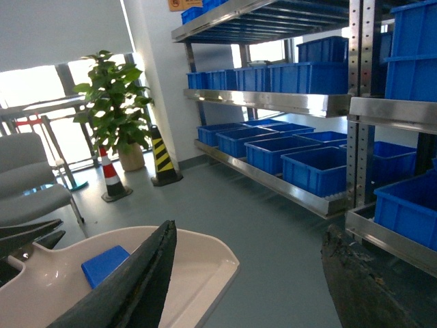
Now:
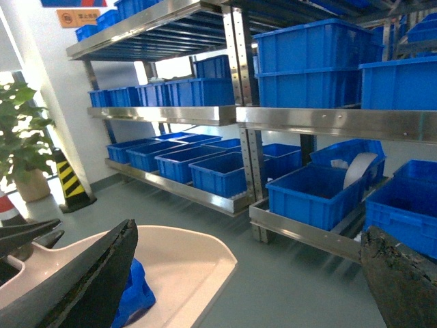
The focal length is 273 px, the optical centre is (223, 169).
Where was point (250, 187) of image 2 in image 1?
[350, 189]
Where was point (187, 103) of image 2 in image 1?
[290, 89]
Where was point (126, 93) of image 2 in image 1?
[223, 76]
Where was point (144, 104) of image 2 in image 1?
[241, 88]
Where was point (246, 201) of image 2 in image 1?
[342, 204]
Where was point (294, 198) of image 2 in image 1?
[411, 211]
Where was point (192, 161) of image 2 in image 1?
[284, 152]
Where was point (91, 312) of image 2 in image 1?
on the gripper
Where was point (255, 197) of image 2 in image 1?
[355, 201]
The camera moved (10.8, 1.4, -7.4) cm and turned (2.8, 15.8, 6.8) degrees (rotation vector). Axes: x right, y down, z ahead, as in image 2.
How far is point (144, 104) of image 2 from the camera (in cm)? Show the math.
Match in image 1: (241, 88)
Lens distortion: small
Without the rotation = (241, 88) rotated by (-2.8, -15.8, -6.8) degrees = (156, 104)
Disparity in x = 156 − 144 = 12 px
Pixels from centre = 156 − 223 = -67 px
Depth = (focal length × move right − pixels from centre × move ahead) ÷ disparity = (273 × 10.8 − (-67) × (-7.4)) ÷ 12 = (2948.4 − 495.8) ÷ 12 = 2452.6 ÷ 12 = 204.4 cm
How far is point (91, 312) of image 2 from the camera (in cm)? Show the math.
Match in image 1: it moves with the camera, so can't triangulate
Depth by eye ≈ 7.1 cm
